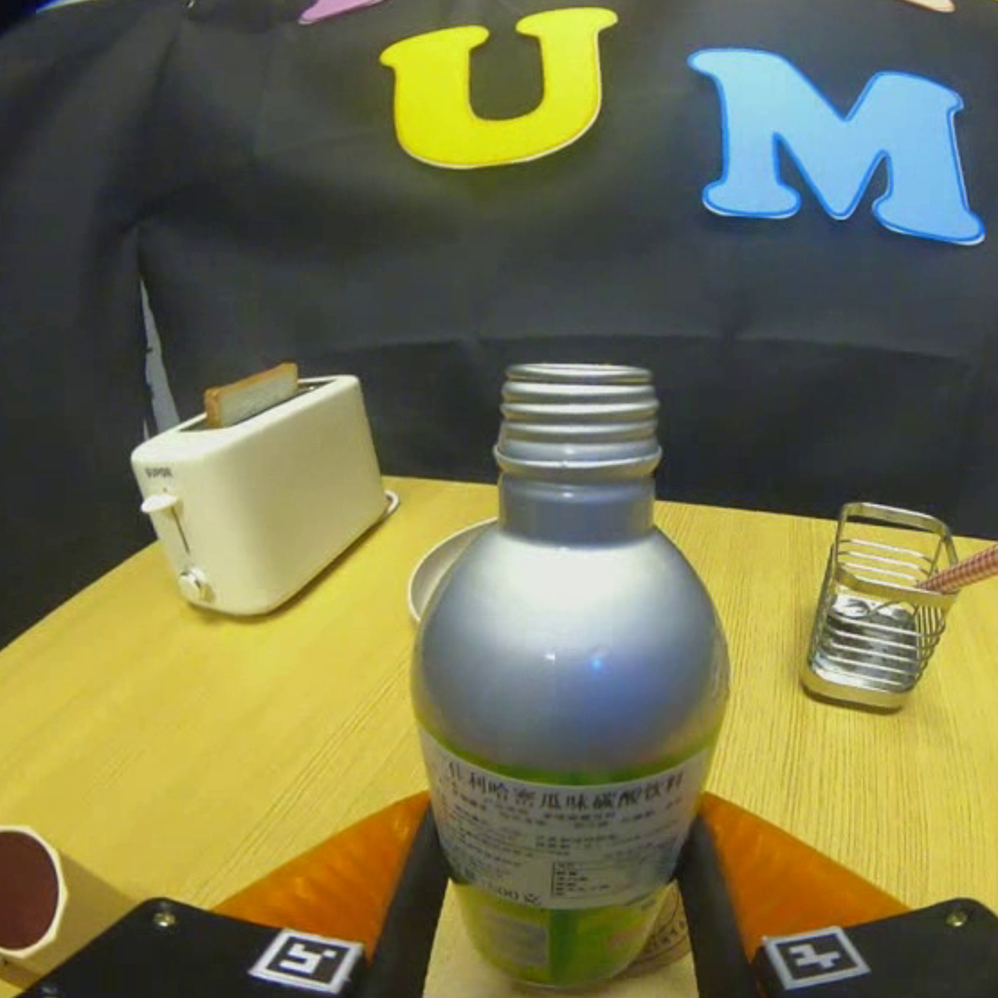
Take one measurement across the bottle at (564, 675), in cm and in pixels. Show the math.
Real span: about 5.4 cm
Edges: (413, 675), (728, 675)
Span in pixels = 728 - 413 = 315 px
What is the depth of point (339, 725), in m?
0.32
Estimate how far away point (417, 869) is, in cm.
10.6
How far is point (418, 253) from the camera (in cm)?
60.7
